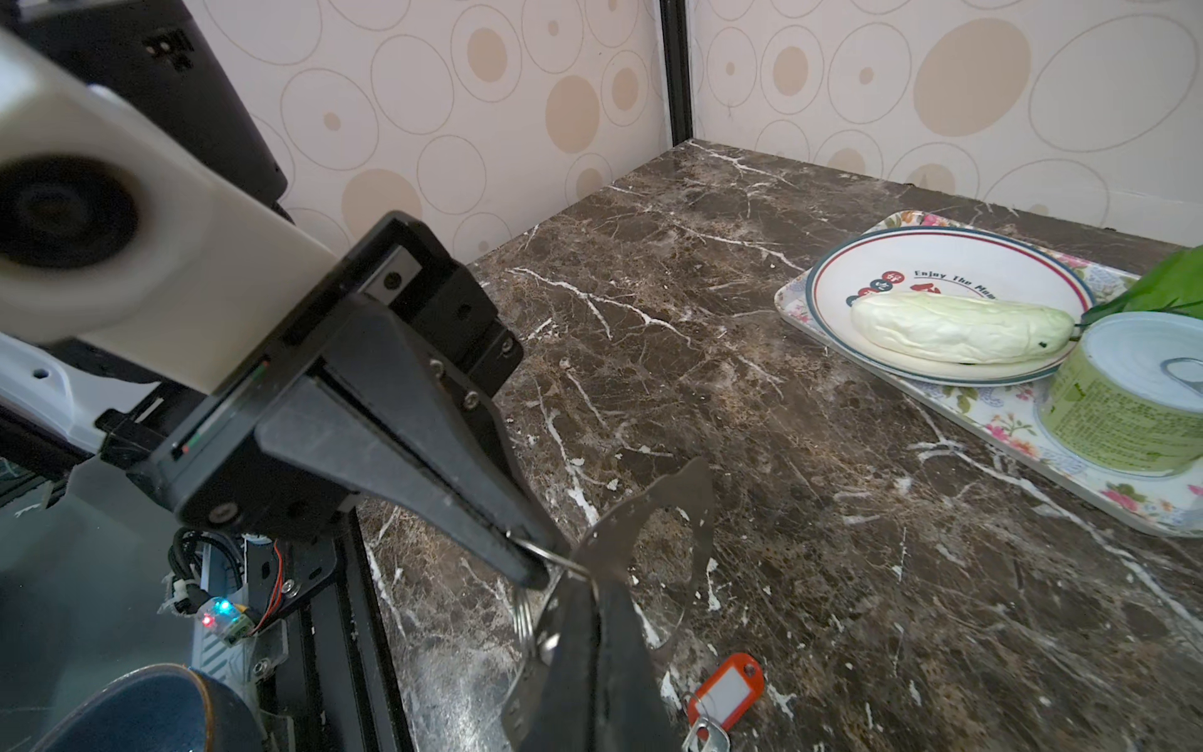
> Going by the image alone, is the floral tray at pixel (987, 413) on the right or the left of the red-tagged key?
right
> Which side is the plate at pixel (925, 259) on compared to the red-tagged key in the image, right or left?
right
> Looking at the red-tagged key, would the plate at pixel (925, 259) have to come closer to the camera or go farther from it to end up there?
closer
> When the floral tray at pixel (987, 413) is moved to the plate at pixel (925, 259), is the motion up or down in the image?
up
